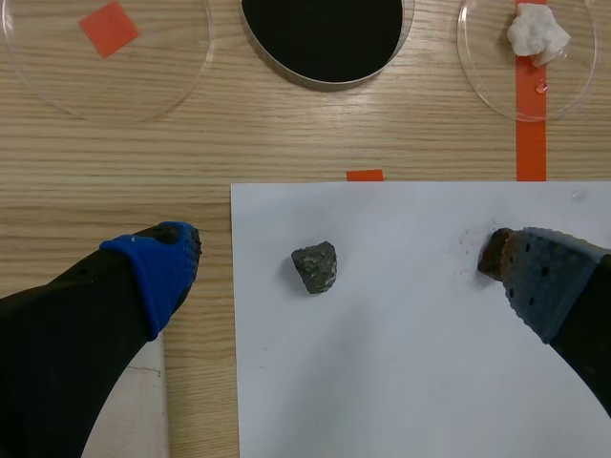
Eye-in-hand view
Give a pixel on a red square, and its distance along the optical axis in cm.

<110, 29>, 17.2 centimeters

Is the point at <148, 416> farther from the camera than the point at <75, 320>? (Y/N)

Y

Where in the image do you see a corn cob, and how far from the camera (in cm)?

corn cob not visible

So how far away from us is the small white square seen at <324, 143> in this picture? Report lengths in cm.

no small white square in this image

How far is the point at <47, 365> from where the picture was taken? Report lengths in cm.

6.0 centimeters

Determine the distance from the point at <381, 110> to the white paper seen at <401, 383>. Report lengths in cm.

14.8 centimeters

